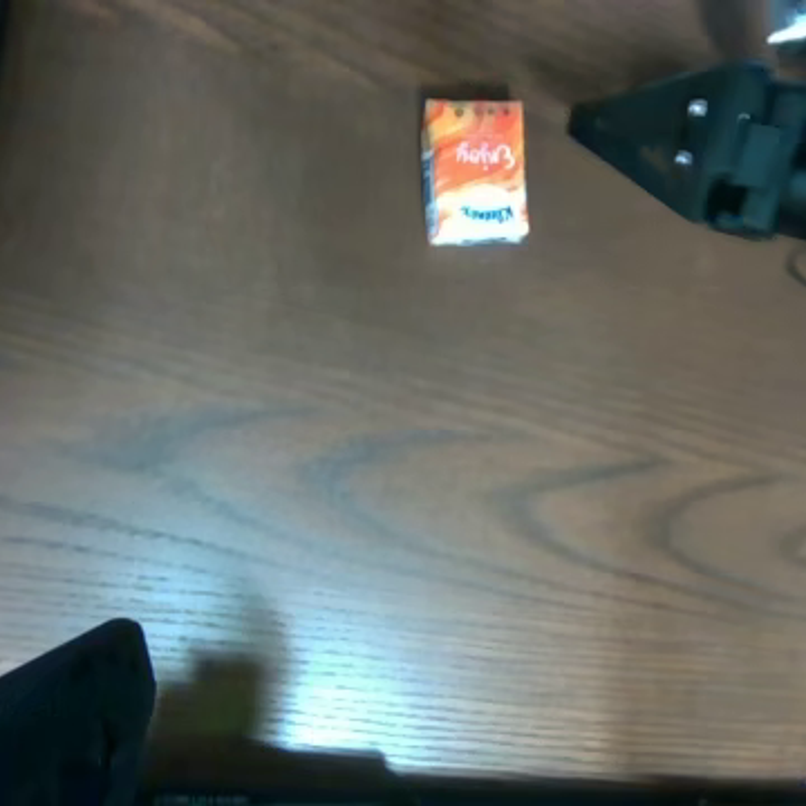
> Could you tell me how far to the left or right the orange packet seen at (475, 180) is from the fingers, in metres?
From here, 0.011 metres to the left.
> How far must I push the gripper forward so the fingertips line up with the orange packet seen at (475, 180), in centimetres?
Around 33.1 centimetres to go.
